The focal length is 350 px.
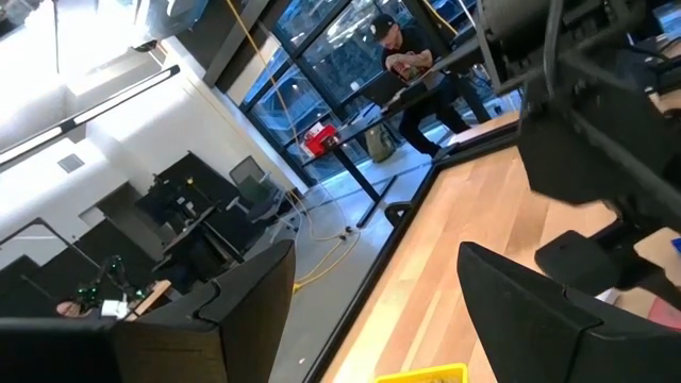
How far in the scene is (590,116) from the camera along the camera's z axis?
0.577 feet

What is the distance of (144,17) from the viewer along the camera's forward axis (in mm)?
3259

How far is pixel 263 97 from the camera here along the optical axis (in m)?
4.695

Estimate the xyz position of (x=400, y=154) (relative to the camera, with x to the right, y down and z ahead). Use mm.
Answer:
(684, -486, 4158)

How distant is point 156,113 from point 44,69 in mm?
1455

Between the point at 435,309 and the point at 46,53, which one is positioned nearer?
the point at 435,309

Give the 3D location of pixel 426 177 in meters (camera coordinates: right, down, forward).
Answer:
(0.204, -0.045, 0.857)

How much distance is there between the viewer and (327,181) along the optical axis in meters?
5.216

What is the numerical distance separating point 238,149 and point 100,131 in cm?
162.9

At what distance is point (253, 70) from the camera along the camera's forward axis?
4502 mm

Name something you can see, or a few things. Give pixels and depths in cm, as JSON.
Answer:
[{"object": "person", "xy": [402, 48], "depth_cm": 271.5}]

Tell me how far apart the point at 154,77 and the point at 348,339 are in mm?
3891

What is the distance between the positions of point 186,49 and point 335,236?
3259 millimetres

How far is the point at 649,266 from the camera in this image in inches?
9.14

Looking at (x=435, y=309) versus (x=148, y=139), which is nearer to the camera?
(x=435, y=309)

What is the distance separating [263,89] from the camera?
4.615m

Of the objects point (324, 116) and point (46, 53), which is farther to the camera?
point (324, 116)

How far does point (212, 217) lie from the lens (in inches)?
143.14
